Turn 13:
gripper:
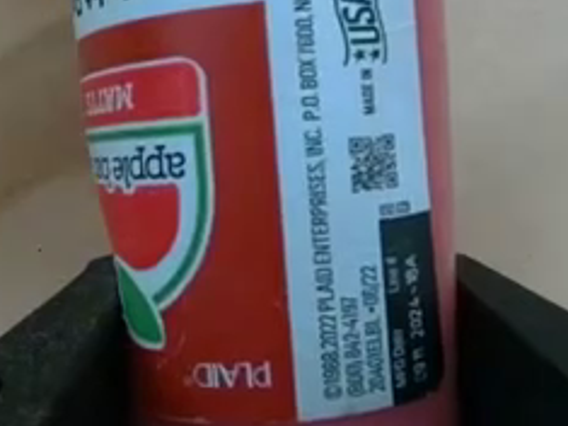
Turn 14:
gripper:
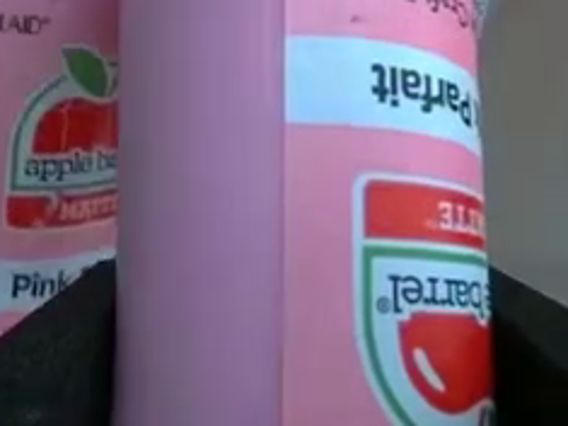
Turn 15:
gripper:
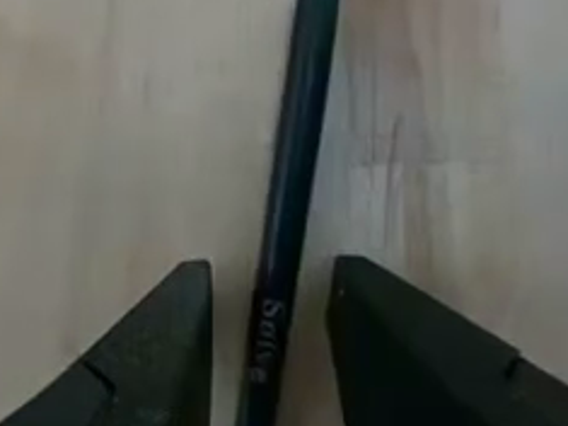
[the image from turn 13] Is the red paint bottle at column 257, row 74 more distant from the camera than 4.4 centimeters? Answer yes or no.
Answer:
yes
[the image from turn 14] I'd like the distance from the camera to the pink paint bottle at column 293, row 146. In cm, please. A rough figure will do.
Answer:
~8 centimeters
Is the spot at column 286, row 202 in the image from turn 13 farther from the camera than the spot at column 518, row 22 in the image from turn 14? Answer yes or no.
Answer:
no
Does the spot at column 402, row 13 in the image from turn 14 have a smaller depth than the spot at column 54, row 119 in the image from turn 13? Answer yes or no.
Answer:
yes
